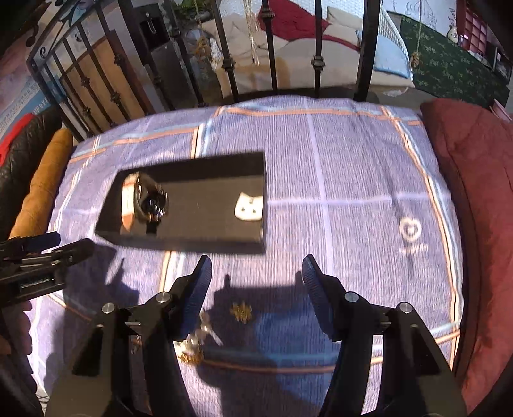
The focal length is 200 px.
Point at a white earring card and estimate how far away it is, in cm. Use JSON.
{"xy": [248, 207], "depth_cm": 20.4}
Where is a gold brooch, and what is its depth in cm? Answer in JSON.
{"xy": [241, 312], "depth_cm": 15.8}
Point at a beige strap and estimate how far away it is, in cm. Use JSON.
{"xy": [128, 202], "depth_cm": 16.9}
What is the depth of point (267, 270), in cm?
17.5
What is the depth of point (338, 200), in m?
0.20
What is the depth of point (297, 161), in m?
0.23
